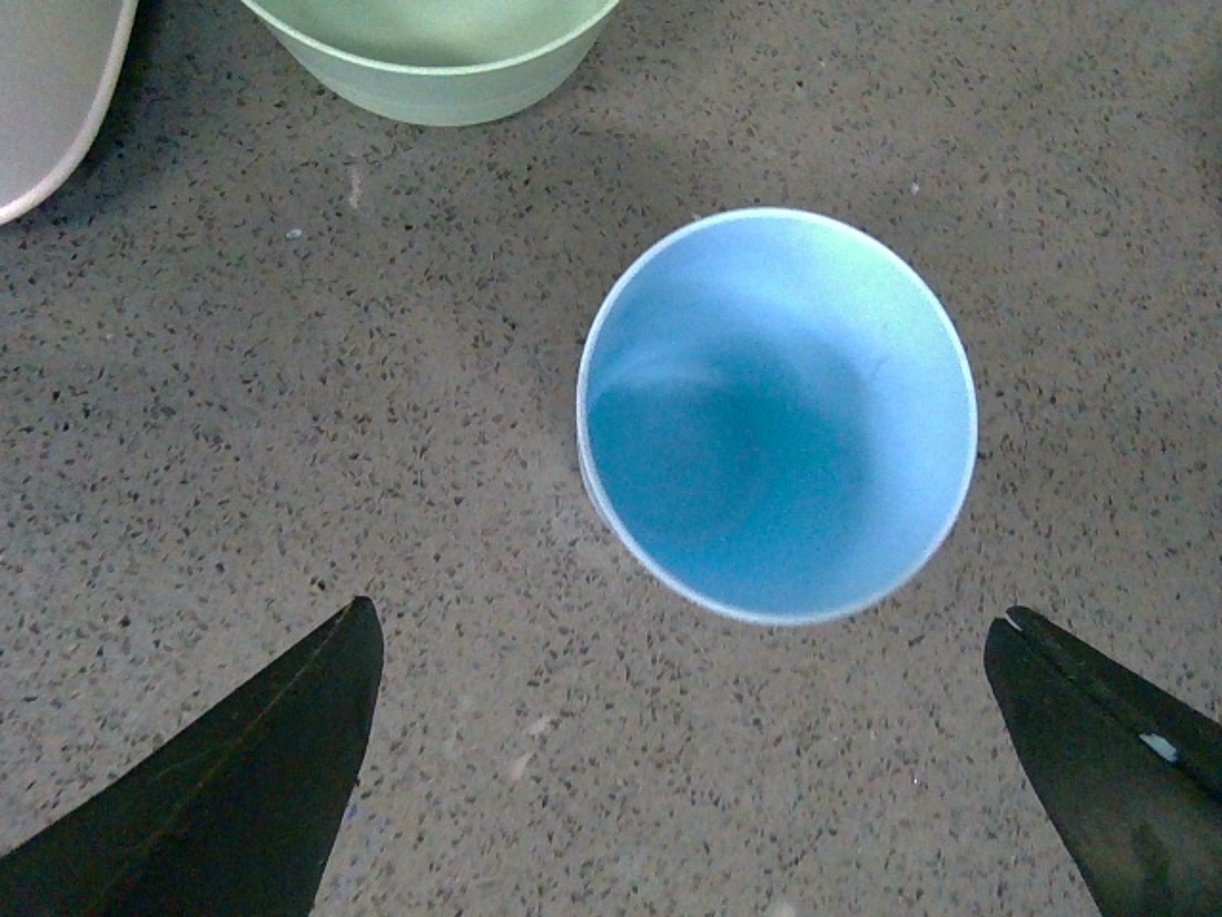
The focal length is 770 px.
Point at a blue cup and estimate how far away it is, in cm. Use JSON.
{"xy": [732, 486], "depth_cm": 21.8}
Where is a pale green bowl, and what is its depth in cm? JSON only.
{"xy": [388, 42], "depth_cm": 22.0}
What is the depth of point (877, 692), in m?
0.221
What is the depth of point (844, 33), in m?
0.248
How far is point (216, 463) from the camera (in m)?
0.198
